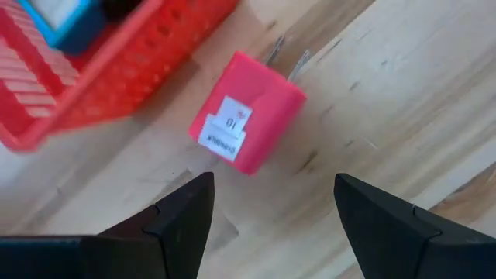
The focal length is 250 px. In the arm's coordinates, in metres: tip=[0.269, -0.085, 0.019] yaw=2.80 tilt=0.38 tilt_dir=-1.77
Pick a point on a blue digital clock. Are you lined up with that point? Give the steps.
Blue digital clock: at (70, 20)
Where the gripper would land: (272, 181)
Error right in the picture ~ -0.098 m
Error up in the picture ~ 0.079 m
Picture right, in the arm's axes = (cos(yaw), sin(yaw)) = (cos(2.80), sin(2.80)) = (-0.942, 0.335)
Picture up, in the arm's axes = (-sin(yaw), cos(yaw)) = (-0.335, -0.942)
Move = error right * picture right + error up * picture up = -0.098 * (-0.942, 0.335) + 0.079 * (-0.335, -0.942) = (0.066, -0.107) m
Goal = tip + move = (0.269, -0.085) + (0.066, -0.107) = (0.335, -0.192) m
Length of the move = sqrt(0.066**2 + (-0.107)**2) = 0.126 m
Lined up (within 0.02 m)? 0.126 >= 0.02, so no
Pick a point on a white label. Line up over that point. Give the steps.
White label: at (225, 144)
Where the gripper would land: (272, 181)
Error right in the picture ~ -0.018 m
Error up in the picture ~ 0.017 m
Picture right, in the arm's axes = (cos(yaw), sin(yaw)) = (cos(2.80), sin(2.80)) = (-0.942, 0.335)
Picture up, in the arm's axes = (-sin(yaw), cos(yaw)) = (-0.335, -0.942)
Move = error right * picture right + error up * picture up = -0.018 * (-0.942, 0.335) + 0.017 * (-0.335, -0.942) = (0.011, -0.022) m
Goal = tip + move = (0.269, -0.085) + (0.011, -0.022) = (0.280, -0.107) m
Length of the move = sqrt(0.011**2 + (-0.022)**2) = 0.025 m
Lined up already (within 0.02 m)? 0.025 >= 0.02, so no
